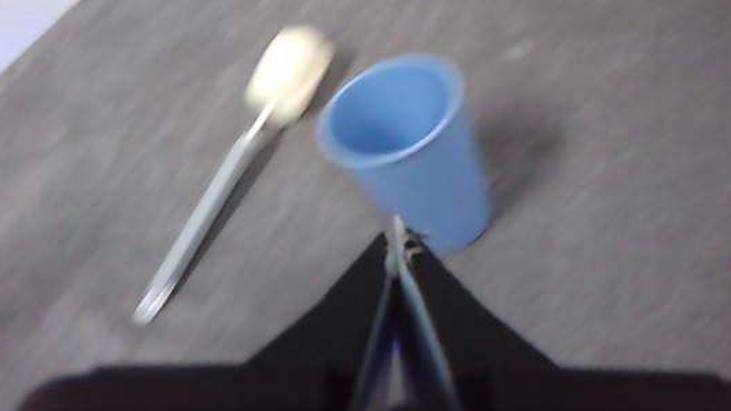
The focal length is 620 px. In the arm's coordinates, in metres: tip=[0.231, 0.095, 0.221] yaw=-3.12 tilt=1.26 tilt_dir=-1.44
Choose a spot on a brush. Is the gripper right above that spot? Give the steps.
Brush: pixel (231, 173)
Spot straight below the gripper: below the picture
Offset right in the picture ~ -0.207 m
Offset up in the picture ~ 0.278 m
Picture right, in the arm's axes = (cos(yaw), sin(yaw)) = (cos(-3.12), sin(-3.12)) = (-1.000, -0.022)
Picture up, in the arm's axes = (-sin(yaw), cos(yaw)) = (0.022, -1.000)
Move = offset right * picture right + offset up * picture up = -0.207 * (-1.000, -0.022) + 0.278 * (0.022, -1.000) = (0.213, -0.273) m
Goal = tip + move = (0.231, 0.095) + (0.213, -0.273) = (0.444, -0.178) m
Distance to move = sqrt(0.213**2 + (-0.273)**2) = 0.346 m
Lined up (within 0.02 m)? 0.346 >= 0.02, so no
